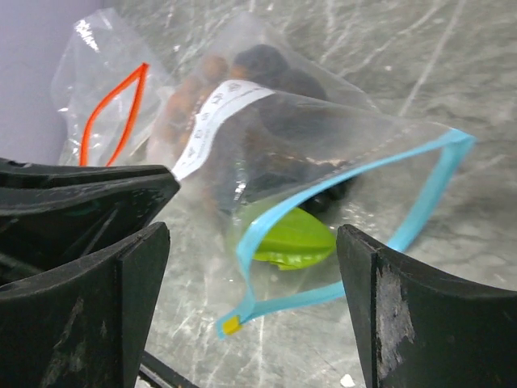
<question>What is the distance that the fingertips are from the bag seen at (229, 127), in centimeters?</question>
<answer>around 12.3 centimeters</answer>
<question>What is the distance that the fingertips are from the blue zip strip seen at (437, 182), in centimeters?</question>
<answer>around 15.8 centimeters</answer>
